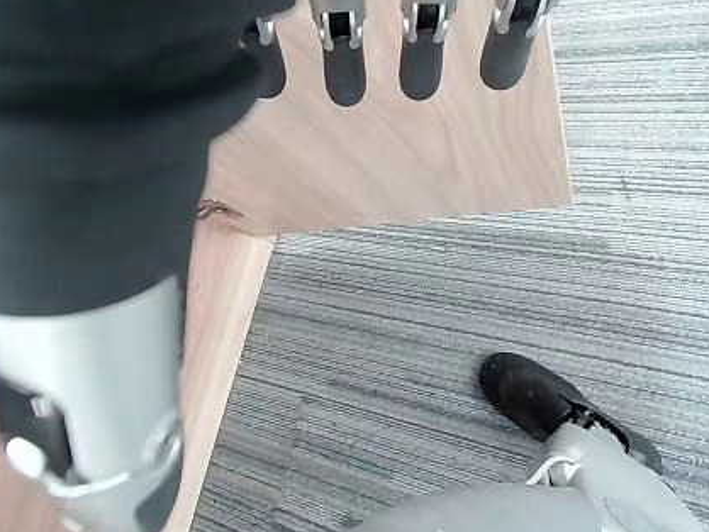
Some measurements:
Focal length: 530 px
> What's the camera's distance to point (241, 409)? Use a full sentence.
The distance between the camera and point (241, 409) comes out to 728 millimetres.
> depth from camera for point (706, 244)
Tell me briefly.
The z-distance from the camera to point (706, 244) is 604 millimetres.
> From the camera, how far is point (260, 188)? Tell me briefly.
The camera is separated from point (260, 188) by 650 millimetres.
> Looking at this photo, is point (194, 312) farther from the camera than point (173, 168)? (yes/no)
yes
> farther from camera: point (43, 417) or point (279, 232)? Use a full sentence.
Out of point (43, 417) and point (279, 232), the one further from the camera is point (279, 232).
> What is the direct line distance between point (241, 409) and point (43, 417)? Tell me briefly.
As the crow flies, point (241, 409) to point (43, 417) is 691 millimetres.
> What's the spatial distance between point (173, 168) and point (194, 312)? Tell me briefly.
Point (173, 168) and point (194, 312) sit about 664 millimetres from each other.
